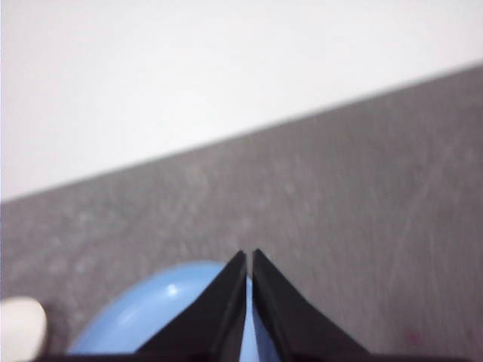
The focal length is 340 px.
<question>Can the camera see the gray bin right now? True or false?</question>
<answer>False</answer>
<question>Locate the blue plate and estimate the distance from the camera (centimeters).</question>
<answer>167,309, 35.4 centimeters</answer>
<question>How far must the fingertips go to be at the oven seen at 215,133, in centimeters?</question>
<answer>Not in this picture</answer>
